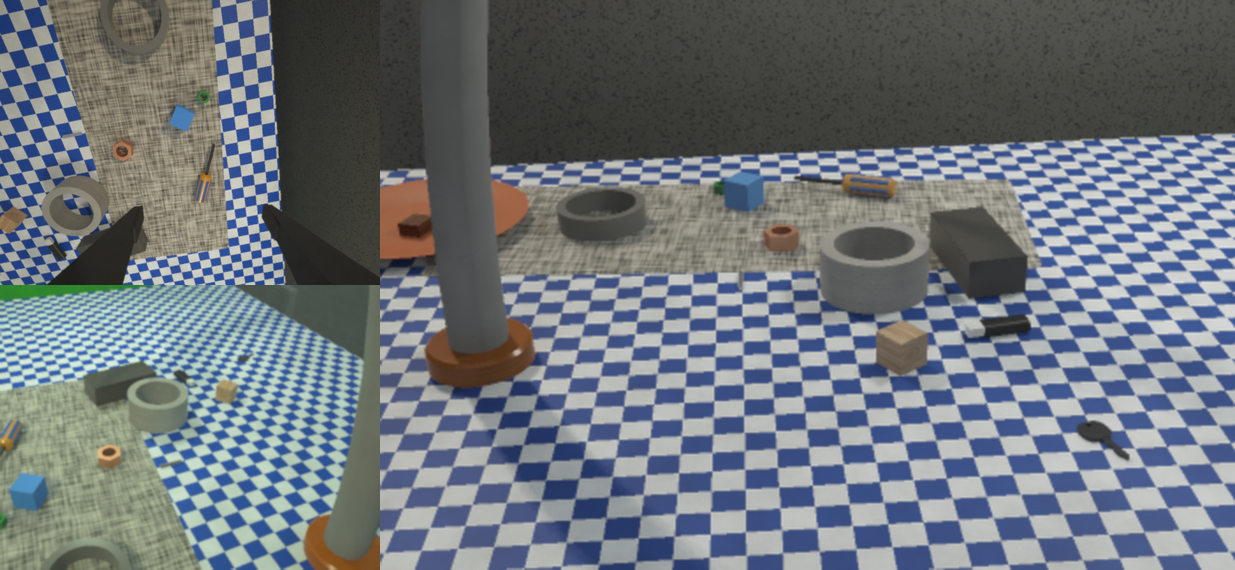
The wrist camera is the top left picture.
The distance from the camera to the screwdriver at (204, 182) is 42 cm.
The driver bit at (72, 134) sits 35 cm from the gripper's fingertips.
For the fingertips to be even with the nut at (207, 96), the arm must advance 27 cm.
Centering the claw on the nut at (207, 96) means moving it 3 cm right and 5 cm up.
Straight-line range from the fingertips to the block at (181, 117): 25 cm.
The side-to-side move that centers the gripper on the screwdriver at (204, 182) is 2 cm right.
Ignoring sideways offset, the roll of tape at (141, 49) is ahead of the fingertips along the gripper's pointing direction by 25 cm.
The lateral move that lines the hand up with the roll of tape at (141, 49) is 8 cm left.
